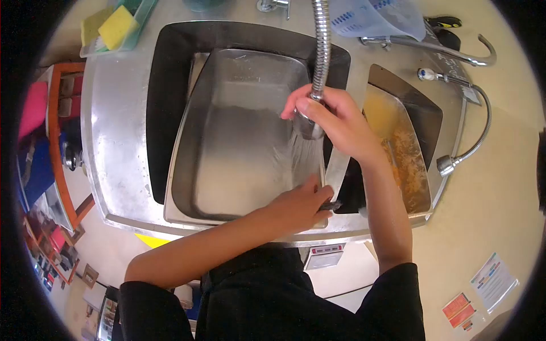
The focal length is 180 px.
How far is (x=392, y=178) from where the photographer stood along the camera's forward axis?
8.97 inches

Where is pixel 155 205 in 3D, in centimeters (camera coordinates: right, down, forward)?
(-35.0, 9.5, 37.4)

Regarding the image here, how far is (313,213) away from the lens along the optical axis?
307 millimetres

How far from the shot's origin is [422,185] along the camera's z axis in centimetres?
54.1

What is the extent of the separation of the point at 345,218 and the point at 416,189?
35.5cm

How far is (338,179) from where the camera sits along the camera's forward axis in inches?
18.32

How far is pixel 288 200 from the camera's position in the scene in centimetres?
30.9

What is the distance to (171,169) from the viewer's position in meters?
0.289

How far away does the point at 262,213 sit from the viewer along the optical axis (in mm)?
284

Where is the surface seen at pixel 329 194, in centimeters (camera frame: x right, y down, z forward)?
(8.9, 4.7, 33.3)

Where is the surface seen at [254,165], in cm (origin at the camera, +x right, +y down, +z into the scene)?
(-8.6, -1.6, 49.8)

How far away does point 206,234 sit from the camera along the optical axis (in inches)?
9.52

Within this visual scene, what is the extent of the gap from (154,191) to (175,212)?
169 millimetres

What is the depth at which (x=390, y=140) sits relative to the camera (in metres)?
0.719
